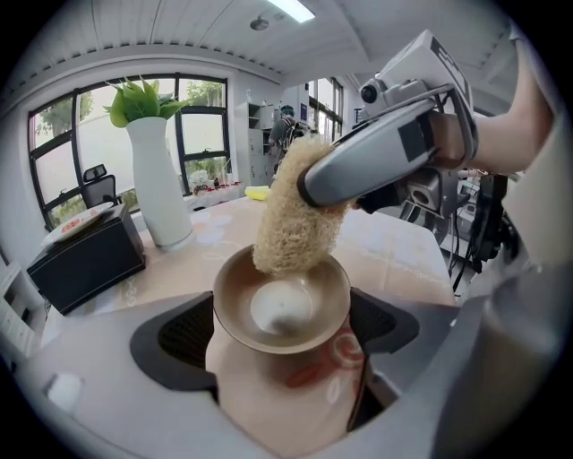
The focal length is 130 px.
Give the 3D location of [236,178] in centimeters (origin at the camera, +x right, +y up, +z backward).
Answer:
(-88.5, 94.8, -251.0)

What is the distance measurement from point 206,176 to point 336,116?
600.4 cm

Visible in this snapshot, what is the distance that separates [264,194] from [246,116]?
2.195 metres

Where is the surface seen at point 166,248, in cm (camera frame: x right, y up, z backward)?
(-21.5, -4.1, -20.4)

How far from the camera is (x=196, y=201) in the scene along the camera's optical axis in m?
1.965

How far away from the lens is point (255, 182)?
2.340m

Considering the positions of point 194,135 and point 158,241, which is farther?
point 194,135

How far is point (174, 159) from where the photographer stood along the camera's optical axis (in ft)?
5.654

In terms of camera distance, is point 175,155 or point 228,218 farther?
point 175,155

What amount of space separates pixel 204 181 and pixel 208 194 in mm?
309

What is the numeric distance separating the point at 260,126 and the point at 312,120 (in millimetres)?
2873

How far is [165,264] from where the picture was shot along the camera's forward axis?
0.172 m

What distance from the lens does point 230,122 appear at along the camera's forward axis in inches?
82.72

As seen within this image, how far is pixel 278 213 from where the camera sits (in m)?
0.078

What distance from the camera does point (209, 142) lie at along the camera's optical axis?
2.087m

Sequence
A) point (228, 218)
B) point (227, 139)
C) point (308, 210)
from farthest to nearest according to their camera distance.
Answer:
1. point (227, 139)
2. point (228, 218)
3. point (308, 210)

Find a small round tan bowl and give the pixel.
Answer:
(308, 278)

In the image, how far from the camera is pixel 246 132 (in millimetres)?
1895
